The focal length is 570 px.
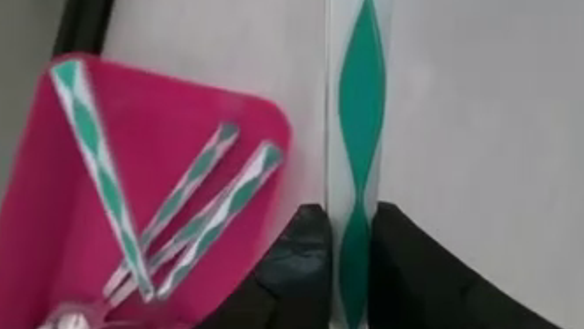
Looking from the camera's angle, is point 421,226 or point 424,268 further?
point 421,226

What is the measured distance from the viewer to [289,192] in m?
0.324

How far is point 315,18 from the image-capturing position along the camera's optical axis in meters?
0.332

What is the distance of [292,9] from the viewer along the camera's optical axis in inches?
13.13

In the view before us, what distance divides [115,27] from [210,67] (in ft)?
0.214

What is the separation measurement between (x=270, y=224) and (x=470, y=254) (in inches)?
4.34

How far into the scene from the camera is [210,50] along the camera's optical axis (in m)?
0.336

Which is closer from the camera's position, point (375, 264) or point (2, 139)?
point (375, 264)

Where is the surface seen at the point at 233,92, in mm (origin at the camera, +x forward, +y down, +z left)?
(323, -41, 34)

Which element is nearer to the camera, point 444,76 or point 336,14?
point 336,14

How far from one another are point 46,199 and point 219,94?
10.7cm

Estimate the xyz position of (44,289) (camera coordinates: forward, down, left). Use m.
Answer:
(0.312, 0.068, 0.135)

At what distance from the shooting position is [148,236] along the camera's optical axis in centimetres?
31.4

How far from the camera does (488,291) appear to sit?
0.073 meters

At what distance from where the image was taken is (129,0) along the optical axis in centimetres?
34.3

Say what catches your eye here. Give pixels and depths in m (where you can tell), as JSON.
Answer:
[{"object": "teal spoon", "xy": [356, 48], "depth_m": 0.088}, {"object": "pink bin", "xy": [99, 233]}]

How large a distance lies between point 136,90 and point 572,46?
9.78 inches

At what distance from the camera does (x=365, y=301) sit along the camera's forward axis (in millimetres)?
97
